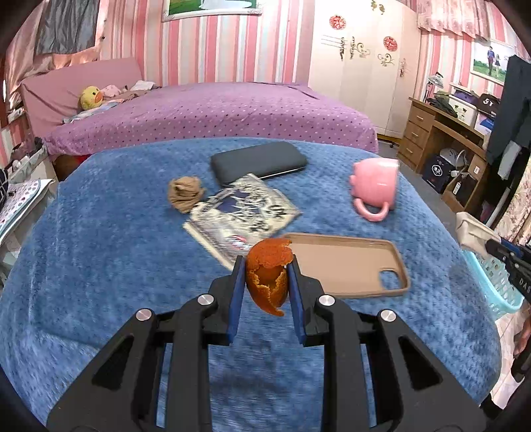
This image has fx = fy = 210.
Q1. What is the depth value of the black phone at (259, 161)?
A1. around 32.1 cm

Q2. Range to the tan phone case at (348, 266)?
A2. around 19.6 cm

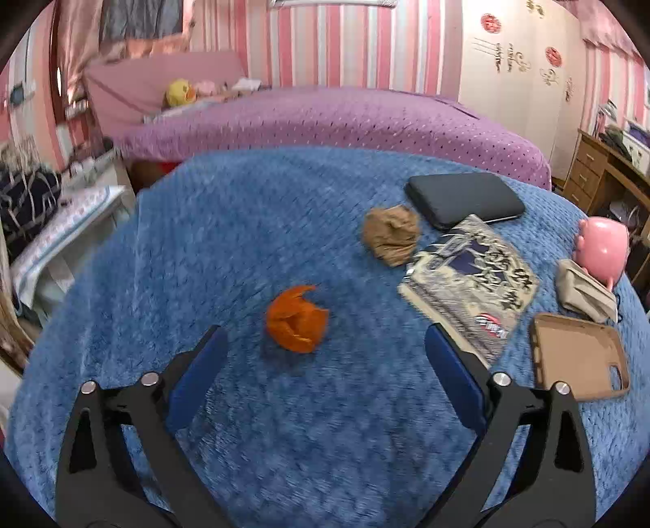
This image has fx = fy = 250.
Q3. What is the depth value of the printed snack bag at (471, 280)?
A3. around 16.1 cm

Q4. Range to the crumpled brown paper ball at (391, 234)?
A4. around 17.8 cm

